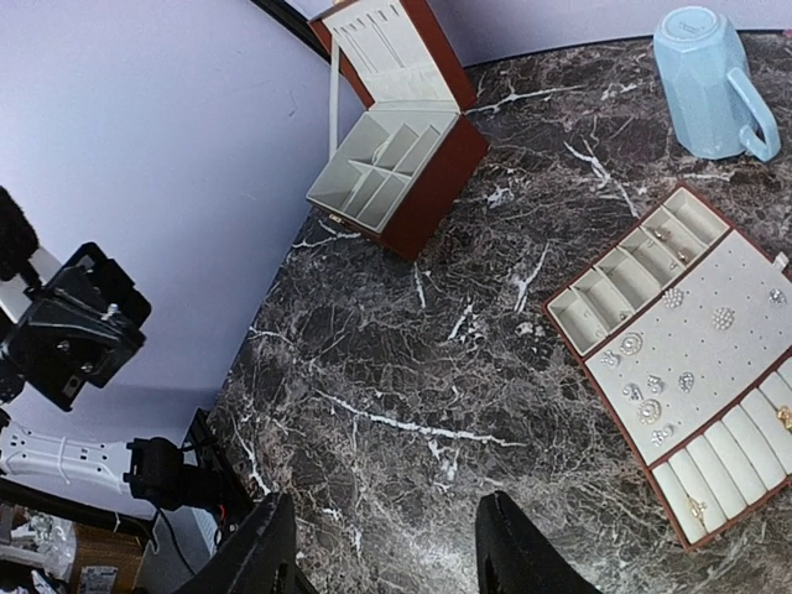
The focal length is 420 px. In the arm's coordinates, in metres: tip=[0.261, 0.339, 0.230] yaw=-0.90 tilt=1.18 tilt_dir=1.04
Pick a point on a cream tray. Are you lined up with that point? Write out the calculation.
Cream tray: at (675, 322)
Where the gripper would land, going straight down: (607, 515)
Gap right in the picture ≈ 0.079 m
Gap up in the picture ≈ 0.109 m
Picture right, in the arm's axes = (cos(yaw), sin(yaw)) = (cos(-0.90), sin(-0.90)) = (0.622, -0.783)
Picture up, in the arm's axes = (-sin(yaw), cos(yaw)) = (0.783, 0.622)
Move = gap right * picture right + gap up * picture up = 0.079 * (0.622, -0.783) + 0.109 * (0.783, 0.622) = (0.134, 0.006) m
Target = tip + move = (0.261, 0.339) + (0.134, 0.006) = (0.395, 0.345) m
Length of the move = sqrt(0.134^2 + 0.006^2) = 0.134 m
Lined up (within 0.02 m)? 0.134 >= 0.02, so no
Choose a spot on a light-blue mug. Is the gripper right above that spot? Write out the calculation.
Light-blue mug: at (719, 110)
Where the gripper would land, going straight down: (607, 515)
Gap right in the picture ≈ 0.186 m
Gap up in the picture ≈ 0.231 m
Picture right, in the arm's axes = (cos(yaw), sin(yaw)) = (cos(-0.90), sin(-0.90)) = (0.622, -0.783)
Picture up, in the arm's axes = (-sin(yaw), cos(yaw)) = (0.783, 0.622)
Move = gap right * picture right + gap up * picture up = 0.186 * (0.622, -0.783) + 0.231 * (0.783, 0.622) = (0.297, -0.002) m
Target = tip + move = (0.261, 0.339) + (0.297, -0.002) = (0.558, 0.337) m
Length of the move = sqrt(0.297^2 + (-0.002)^2) = 0.297 m
Lined up (within 0.02 m)? 0.297 >= 0.02, so no
